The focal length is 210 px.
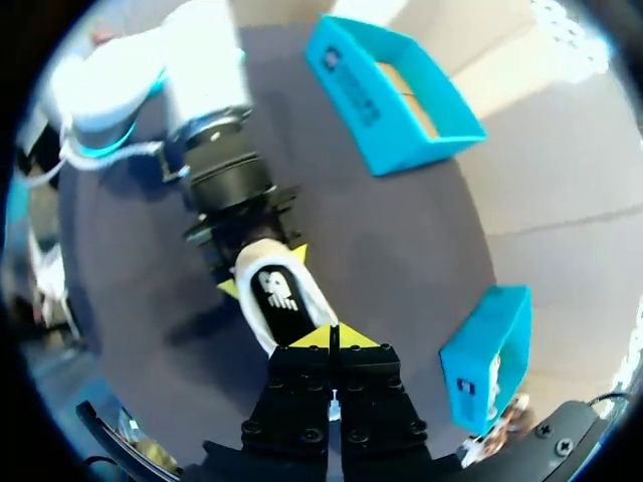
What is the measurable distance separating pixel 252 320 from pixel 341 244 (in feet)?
0.612

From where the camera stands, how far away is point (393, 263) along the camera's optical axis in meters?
0.372

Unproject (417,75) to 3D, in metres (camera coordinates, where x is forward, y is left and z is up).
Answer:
(0.420, -0.233, 0.487)

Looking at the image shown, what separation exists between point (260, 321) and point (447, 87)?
645 mm

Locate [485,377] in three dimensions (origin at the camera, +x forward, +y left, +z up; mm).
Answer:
(287, -305, -264)

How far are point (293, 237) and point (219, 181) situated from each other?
0.125 metres

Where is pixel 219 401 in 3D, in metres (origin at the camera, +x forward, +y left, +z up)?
(0.229, 0.182, -0.242)

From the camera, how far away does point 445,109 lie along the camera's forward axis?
0.419m

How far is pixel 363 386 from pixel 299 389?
2.4 cm

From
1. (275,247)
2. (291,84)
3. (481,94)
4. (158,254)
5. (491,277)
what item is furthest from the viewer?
(481,94)

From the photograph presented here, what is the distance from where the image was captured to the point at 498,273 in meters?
1.451

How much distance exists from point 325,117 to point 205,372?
0.483 metres

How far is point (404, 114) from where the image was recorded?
254 mm

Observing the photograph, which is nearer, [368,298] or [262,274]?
[262,274]

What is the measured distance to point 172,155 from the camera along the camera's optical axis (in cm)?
23.9

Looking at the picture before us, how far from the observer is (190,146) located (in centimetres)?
15.1

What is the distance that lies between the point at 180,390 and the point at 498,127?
177.6 cm

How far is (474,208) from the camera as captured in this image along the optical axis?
51.7 cm

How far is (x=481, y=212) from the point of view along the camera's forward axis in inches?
52.48

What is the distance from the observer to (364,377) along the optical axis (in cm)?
7.3

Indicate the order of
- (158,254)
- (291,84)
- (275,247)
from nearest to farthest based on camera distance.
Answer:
(275,247)
(158,254)
(291,84)

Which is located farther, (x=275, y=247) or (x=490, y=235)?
(x=490, y=235)

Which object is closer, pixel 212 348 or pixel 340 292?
pixel 212 348
